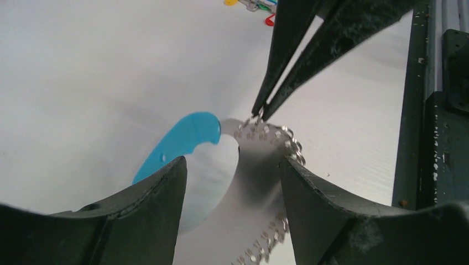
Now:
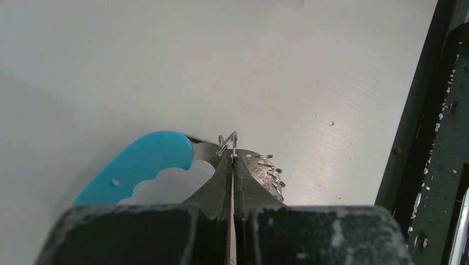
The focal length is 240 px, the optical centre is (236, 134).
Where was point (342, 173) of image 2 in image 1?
hidden
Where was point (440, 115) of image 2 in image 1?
[435, 165]
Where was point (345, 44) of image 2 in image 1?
[331, 112]
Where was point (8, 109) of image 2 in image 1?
[59, 166]
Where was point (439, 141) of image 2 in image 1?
[441, 190]
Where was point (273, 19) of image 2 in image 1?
hidden
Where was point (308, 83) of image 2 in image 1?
[301, 142]
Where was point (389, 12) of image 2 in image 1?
[365, 87]
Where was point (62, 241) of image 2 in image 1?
on the gripper
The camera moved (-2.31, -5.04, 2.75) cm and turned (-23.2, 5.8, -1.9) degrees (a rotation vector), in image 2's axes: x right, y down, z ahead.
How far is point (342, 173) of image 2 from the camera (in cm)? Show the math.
Match in image 1: hidden, so can't triangulate
Depth by eye ≈ 23.4 cm
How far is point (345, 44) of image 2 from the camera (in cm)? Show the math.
Match in image 1: (331, 112)
Lens distortion: small
Corrected for the turn = (331, 112) rotated by (23.2, -5.8, 1.9) degrees = (316, 10)
Shift in y = 10 - 44 = -34 px
Pixels from centre = 10 - 134 = -124 px
Depth = (focal length × move down - pixels from centre × move ahead) / shift = (240 × (-5.04) - (-124) × 2.75) / (-34) = (-1209.6 - (-341)) / (-34) = -868.6 / (-34) = 25.5 cm
